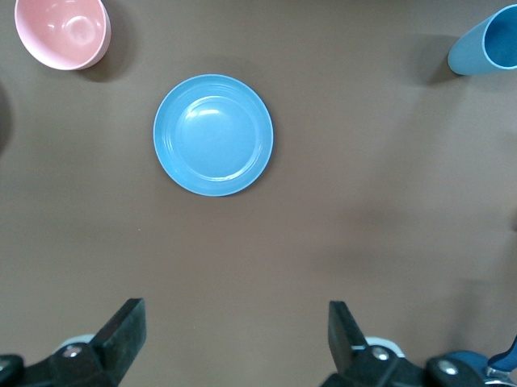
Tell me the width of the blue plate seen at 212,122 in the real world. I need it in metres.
0.20m or so.
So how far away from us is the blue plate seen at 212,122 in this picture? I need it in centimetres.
That's 53cm.
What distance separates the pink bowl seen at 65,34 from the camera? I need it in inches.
Its depth is about 20in.
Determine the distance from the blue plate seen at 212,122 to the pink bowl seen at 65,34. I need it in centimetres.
~28cm
